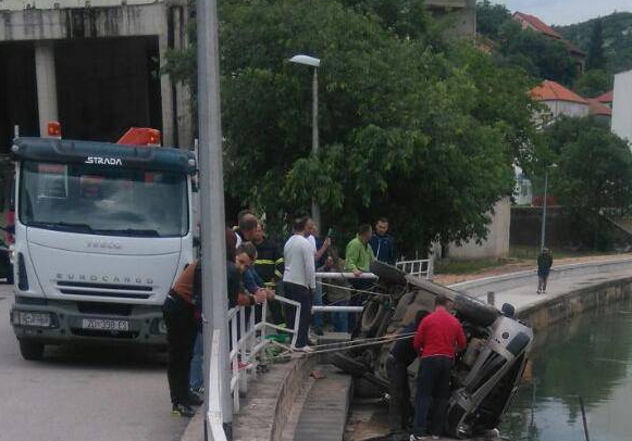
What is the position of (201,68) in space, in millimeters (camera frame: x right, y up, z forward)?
(-736, 978, 5554)

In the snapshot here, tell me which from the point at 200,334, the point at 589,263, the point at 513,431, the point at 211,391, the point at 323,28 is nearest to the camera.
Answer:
the point at 211,391

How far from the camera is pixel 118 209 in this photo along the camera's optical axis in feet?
33.3

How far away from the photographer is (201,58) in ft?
18.2

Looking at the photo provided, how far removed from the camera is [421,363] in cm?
941

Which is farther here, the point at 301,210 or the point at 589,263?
the point at 589,263

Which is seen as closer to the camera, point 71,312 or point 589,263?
point 71,312

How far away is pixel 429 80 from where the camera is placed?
23387 millimetres

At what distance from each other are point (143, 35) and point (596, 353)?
56.7ft

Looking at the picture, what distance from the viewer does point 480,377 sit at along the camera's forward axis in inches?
386

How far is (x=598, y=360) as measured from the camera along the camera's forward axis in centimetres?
2114

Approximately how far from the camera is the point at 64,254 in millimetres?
9782

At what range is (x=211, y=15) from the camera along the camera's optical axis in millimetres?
5560

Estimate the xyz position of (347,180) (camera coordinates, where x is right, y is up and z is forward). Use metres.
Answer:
(0.77, 0.96, 20.51)

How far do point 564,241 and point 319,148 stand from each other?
36820 mm

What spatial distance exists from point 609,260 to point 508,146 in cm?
1521

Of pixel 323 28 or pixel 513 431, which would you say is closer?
pixel 513 431

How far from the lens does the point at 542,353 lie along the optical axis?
71.8ft

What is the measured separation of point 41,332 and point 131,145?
258 cm

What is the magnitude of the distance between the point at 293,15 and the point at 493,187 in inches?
288

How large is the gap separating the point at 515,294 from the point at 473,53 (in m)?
10.1

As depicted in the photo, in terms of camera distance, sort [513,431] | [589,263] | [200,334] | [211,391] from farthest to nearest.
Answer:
[589,263] > [513,431] > [200,334] > [211,391]

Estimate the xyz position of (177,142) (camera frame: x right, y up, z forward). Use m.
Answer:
(-4.63, 2.60, 28.79)
